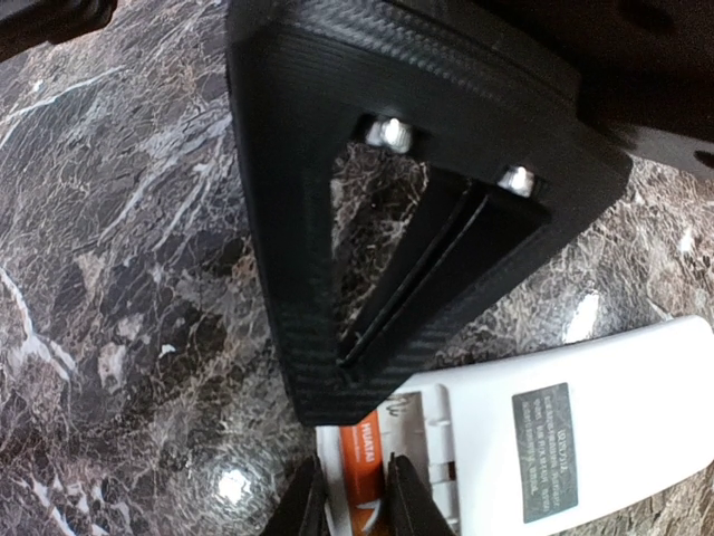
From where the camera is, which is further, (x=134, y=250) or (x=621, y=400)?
(x=134, y=250)

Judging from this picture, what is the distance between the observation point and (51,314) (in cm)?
11.3

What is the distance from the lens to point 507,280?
64 millimetres

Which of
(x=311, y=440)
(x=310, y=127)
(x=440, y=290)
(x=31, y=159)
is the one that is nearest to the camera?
(x=310, y=127)

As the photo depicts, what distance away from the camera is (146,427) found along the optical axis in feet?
0.341

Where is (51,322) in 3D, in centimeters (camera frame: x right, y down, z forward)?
(-11.0, 2.0, 11.2)

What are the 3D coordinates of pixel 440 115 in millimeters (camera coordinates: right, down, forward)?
(10, -17, 38)

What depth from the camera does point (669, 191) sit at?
0.401 feet

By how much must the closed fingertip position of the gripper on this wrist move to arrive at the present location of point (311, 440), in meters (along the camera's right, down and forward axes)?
(-0.013, -0.004, 0.011)

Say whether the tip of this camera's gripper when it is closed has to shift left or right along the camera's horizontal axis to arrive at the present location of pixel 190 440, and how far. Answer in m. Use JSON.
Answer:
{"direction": "left", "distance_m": 0.051}

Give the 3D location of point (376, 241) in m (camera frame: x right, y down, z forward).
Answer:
(0.009, -0.008, 0.118)

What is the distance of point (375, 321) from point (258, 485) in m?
0.065

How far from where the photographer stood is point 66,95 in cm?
13.8

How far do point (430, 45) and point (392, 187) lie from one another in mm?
89

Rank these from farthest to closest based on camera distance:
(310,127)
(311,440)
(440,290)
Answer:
(311,440) → (440,290) → (310,127)

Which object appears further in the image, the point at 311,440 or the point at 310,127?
the point at 311,440

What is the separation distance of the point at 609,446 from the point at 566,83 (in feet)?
0.321

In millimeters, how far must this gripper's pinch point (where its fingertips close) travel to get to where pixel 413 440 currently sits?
18

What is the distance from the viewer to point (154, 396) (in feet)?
0.348

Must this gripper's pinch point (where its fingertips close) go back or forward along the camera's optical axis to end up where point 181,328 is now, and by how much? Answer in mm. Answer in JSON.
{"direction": "forward", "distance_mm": 19}

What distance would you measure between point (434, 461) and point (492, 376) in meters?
0.026

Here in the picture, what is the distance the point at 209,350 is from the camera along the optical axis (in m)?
0.110

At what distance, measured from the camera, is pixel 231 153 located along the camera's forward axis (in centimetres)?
12.6

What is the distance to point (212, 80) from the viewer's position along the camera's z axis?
135 mm

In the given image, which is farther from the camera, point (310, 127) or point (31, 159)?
point (31, 159)

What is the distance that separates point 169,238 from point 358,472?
0.093 m

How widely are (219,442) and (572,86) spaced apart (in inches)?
4.71
